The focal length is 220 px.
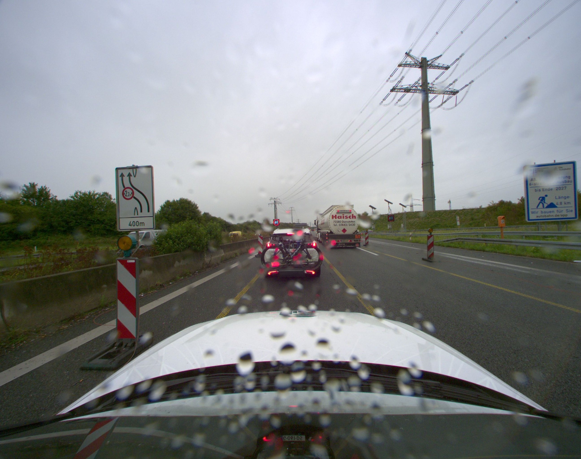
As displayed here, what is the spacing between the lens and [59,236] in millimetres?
42575

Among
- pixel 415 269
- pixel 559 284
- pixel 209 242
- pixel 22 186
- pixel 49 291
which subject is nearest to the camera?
pixel 49 291

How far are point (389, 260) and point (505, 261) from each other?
4.77 meters

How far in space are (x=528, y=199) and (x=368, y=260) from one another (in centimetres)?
1568

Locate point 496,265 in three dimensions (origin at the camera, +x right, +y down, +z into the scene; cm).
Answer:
(794, 143, 856)

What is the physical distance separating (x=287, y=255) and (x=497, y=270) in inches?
289

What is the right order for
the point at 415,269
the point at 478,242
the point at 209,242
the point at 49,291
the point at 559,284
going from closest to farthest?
the point at 49,291 → the point at 559,284 → the point at 415,269 → the point at 209,242 → the point at 478,242

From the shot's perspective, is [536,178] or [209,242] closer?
[209,242]

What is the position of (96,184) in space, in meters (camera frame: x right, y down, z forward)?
(-5.88, -1.27, 6.46)

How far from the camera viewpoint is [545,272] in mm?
6912

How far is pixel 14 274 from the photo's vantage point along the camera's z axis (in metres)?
4.02

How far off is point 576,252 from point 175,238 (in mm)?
16888

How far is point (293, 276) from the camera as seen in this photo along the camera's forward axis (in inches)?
223

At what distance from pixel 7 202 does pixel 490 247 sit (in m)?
72.4

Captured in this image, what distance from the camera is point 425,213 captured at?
62373mm

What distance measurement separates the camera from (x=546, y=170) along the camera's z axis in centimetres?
1594

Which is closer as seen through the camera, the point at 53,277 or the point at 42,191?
the point at 53,277

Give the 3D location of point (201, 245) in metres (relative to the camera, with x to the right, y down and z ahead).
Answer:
(-3.59, 0.65, 8.38)

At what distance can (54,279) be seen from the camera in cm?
373

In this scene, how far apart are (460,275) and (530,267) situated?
3439mm

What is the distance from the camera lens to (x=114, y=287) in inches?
190

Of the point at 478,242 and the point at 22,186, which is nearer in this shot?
the point at 478,242

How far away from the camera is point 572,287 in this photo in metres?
5.21
